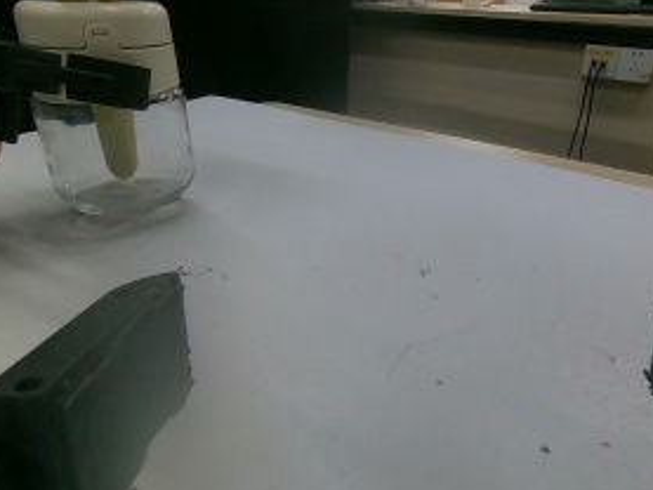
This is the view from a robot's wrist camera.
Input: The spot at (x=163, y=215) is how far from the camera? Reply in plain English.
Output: The camera is 1.2 ft from the spot at (x=163, y=215).
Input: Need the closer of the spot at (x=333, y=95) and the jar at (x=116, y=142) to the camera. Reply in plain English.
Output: The closer one is the jar at (x=116, y=142).
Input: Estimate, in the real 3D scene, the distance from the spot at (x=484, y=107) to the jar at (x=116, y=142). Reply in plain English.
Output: They're about 4.7 ft apart.
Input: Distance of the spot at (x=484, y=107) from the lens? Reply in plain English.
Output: Around 5.1 ft.
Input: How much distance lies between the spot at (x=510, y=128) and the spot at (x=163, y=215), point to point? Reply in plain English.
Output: My estimate is 4.5 ft.
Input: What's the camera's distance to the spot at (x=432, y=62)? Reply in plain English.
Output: 5.2 ft, roughly.
